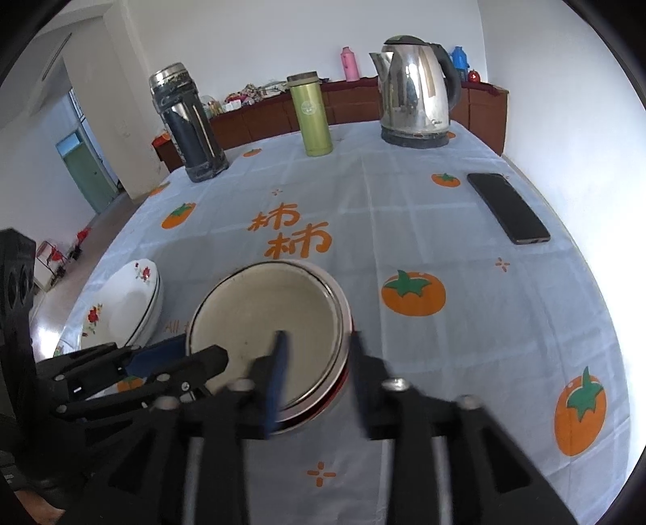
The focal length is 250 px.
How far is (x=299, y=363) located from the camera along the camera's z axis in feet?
0.462

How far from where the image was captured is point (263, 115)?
1.834 meters

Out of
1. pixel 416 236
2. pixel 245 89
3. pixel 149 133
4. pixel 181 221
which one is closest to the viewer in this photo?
pixel 416 236

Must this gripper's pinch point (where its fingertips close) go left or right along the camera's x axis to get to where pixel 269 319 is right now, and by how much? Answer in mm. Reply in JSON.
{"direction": "left", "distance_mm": 35}

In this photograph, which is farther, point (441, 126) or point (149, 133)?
point (149, 133)

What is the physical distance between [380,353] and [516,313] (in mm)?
142

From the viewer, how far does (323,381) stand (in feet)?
0.407

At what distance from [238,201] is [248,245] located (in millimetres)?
143

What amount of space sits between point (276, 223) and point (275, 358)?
0.890ft

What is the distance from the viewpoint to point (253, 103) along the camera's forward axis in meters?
1.811

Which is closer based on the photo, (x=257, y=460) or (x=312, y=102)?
(x=257, y=460)

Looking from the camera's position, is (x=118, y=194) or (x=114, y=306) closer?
(x=114, y=306)

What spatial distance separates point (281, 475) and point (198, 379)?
0.105m

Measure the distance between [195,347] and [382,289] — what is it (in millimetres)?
172

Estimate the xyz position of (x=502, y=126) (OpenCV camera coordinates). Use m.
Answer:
(1.689, -1.358, 1.433)

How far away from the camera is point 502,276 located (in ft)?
0.679

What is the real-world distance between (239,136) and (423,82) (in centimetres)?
213.8

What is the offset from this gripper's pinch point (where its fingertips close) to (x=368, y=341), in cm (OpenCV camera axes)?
(4.4, 1.8, 7.4)

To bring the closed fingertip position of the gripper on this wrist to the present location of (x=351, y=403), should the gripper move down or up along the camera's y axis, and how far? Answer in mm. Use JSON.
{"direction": "down", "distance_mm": 61}

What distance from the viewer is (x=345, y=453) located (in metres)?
0.146

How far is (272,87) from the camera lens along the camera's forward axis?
1757 mm

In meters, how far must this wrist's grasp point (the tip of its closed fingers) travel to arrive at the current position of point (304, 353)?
0.020

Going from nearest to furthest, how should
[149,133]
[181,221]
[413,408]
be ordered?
[413,408] → [181,221] → [149,133]

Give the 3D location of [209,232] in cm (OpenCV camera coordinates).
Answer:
(-17.4, -7.2, 37.5)

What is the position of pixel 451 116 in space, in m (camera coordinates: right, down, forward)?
(1.168, -1.370, 1.557)

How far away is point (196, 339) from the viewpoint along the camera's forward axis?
15.4cm

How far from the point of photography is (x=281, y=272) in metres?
0.170
